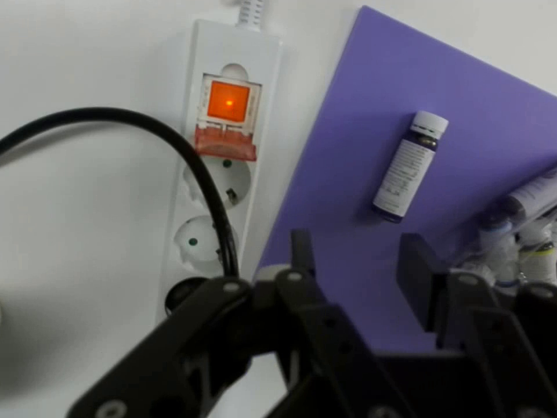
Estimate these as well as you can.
Operator: Distance to point (391,80) exceeds distance to point (183,368) by how much? Tell me briefly.
Robot: Looks like 7.9 in.
Operator: Point (502,278) and point (388,384): distance? Tell me briefly.
Robot: Somewhere around 12.4 in.
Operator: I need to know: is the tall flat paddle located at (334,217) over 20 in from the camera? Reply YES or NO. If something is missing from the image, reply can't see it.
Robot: can't see it
Operator: loose vial visible? Reply YES or NO.
Robot: YES
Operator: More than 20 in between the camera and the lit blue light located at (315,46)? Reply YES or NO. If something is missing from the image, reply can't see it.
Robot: can't see it
